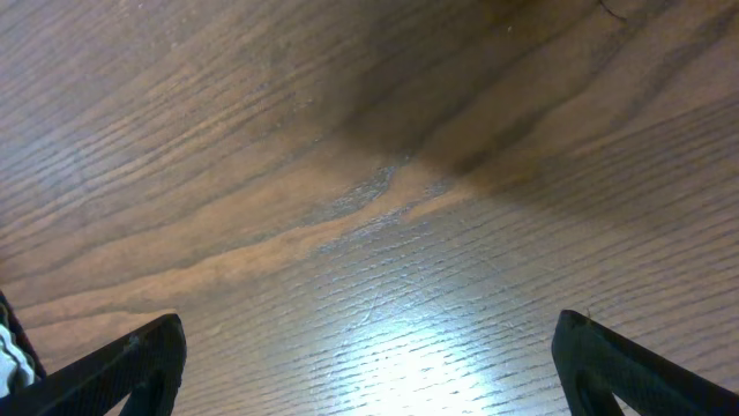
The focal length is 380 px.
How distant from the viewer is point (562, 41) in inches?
6.11

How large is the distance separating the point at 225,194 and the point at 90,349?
13.6 centimetres

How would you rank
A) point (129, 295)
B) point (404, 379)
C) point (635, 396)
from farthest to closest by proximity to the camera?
point (129, 295)
point (404, 379)
point (635, 396)

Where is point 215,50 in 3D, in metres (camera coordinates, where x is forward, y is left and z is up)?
(0.196, 0.080, 0.082)

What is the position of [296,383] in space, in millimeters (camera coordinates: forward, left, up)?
(193, 36, -91)

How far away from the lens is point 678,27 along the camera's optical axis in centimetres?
14.5

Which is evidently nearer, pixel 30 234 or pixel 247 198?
pixel 247 198

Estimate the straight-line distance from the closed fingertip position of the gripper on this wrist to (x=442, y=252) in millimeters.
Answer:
86

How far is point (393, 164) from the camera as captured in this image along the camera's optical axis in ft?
0.576

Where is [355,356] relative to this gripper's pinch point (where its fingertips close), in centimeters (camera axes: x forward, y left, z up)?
(9.0, 0.5, -3.9)

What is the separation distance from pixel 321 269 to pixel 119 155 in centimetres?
13.8

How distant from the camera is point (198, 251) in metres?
0.205

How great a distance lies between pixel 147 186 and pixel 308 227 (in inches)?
3.97

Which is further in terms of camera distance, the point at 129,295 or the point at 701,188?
the point at 129,295

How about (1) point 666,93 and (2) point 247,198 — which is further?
(2) point 247,198

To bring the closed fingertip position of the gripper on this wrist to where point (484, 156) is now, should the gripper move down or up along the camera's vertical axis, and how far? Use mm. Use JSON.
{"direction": "up", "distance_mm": 57}

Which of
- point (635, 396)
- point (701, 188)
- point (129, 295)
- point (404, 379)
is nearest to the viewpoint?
point (635, 396)

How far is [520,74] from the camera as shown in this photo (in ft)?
0.525

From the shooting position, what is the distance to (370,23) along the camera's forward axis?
0.175m

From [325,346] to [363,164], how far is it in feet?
0.304

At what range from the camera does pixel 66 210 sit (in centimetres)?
22.7

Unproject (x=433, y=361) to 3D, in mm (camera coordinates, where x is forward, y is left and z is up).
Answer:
(175, -32, -72)

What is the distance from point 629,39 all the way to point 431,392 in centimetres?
17.4

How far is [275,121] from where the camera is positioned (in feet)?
0.622

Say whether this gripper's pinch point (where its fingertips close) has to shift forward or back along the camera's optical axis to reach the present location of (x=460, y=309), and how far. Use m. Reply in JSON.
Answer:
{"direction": "forward", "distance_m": 0.076}

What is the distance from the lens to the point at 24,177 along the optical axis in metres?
0.234

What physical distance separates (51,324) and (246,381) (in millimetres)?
140
